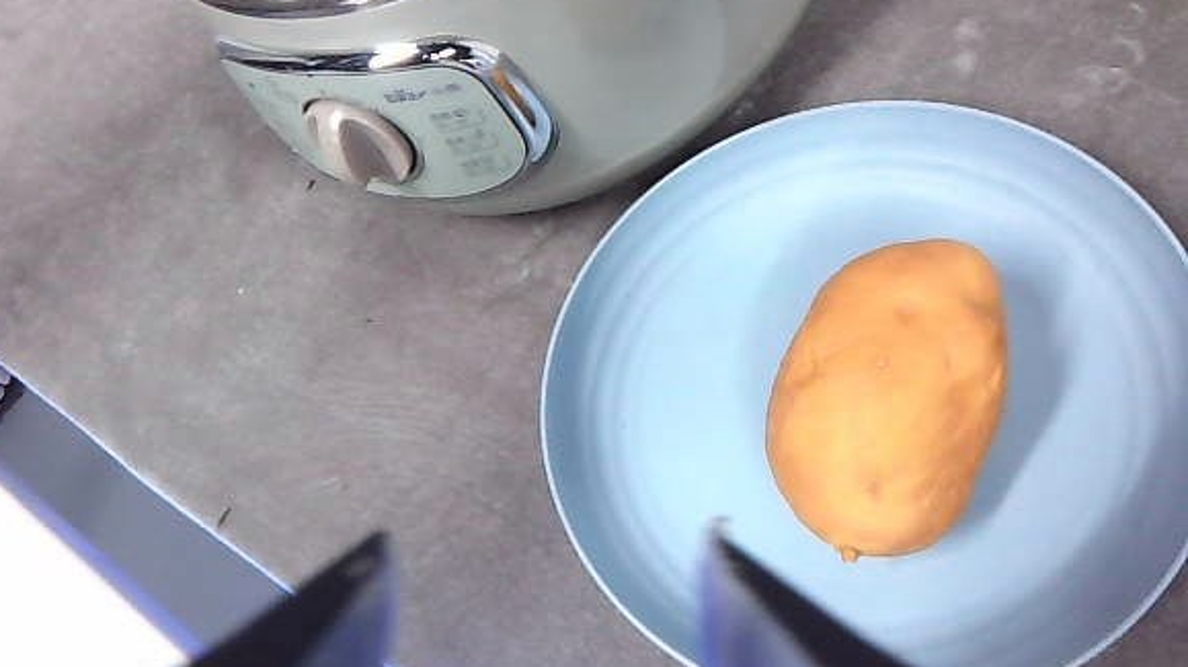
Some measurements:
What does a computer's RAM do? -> It temporarily holds the data and programs the computer is using.
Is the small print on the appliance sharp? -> No, it's blurry.
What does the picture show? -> A potato-like object sits on a light blue plate beside a pale green appliance on a grey surface, with gripper tips at the bottom edge.
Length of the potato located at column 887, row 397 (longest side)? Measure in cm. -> 9.3
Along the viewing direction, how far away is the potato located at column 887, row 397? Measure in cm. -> 24.4
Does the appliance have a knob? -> Yes, it does.
